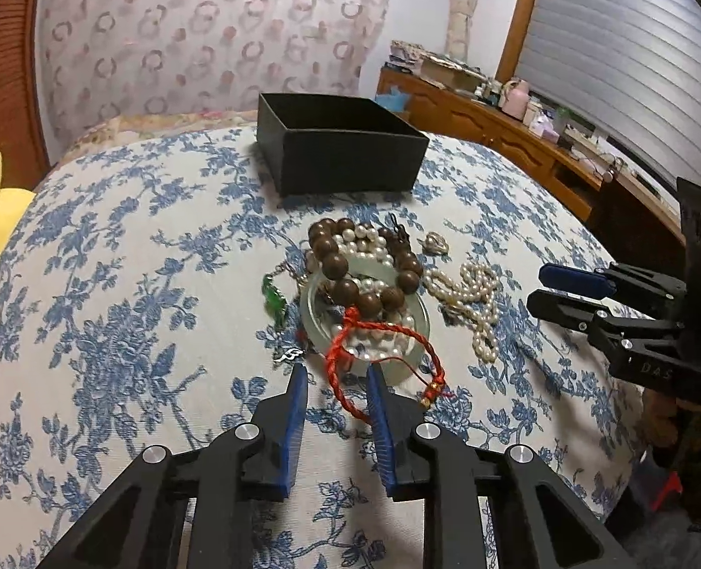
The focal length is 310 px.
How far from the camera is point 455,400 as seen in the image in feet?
0.476

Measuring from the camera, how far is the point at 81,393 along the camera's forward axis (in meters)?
0.100

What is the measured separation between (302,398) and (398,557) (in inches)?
3.20

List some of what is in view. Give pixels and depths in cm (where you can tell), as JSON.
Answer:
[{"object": "open black box", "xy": [338, 147], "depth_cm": 22.0}, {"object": "blue-flowered cloth", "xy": [111, 305], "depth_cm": 13.8}, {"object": "red cord bracelet", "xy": [379, 355]}, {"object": "pale bangle", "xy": [418, 350]}]

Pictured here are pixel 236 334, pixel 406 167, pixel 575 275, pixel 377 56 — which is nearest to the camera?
pixel 236 334

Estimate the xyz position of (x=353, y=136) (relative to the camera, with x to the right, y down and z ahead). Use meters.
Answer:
(0.003, -0.113, 0.217)

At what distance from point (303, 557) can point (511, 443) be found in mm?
115

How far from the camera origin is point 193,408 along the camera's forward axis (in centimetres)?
11.5

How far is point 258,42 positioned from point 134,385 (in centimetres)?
214.5

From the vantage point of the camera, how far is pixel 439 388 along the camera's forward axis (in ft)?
0.472

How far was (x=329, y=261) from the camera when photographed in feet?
0.507

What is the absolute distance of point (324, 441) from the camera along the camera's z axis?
0.391 ft

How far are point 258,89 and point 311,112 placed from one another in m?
1.885

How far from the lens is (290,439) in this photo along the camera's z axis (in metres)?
0.076

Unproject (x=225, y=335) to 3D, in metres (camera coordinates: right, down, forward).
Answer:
(-0.062, 0.025, 0.144)

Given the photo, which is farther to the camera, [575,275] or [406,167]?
[406,167]

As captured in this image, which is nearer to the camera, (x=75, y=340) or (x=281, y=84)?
(x=75, y=340)

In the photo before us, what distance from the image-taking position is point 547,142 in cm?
116.4
